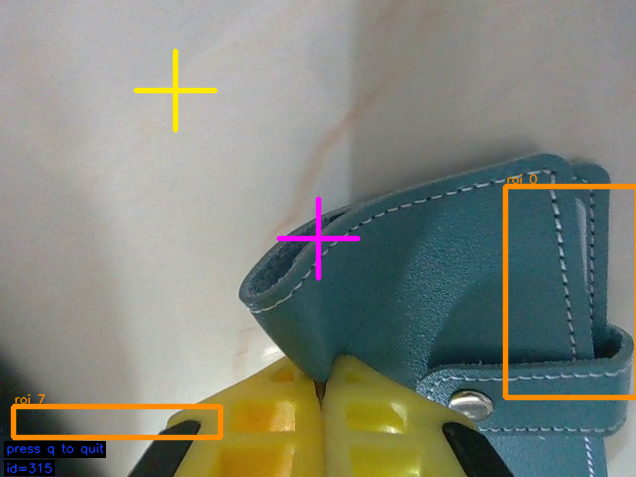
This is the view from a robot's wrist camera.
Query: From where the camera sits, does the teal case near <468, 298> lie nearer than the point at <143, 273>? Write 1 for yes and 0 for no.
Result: 1
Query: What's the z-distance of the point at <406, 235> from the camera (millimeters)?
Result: 83 mm
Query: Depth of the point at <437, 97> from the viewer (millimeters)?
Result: 79 mm
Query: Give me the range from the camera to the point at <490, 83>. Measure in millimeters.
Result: 76 mm
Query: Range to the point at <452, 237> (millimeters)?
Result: 81 mm
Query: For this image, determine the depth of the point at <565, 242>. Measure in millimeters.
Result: 78 mm
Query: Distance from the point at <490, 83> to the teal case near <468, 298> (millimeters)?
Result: 45 mm
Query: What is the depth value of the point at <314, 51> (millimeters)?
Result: 79 mm
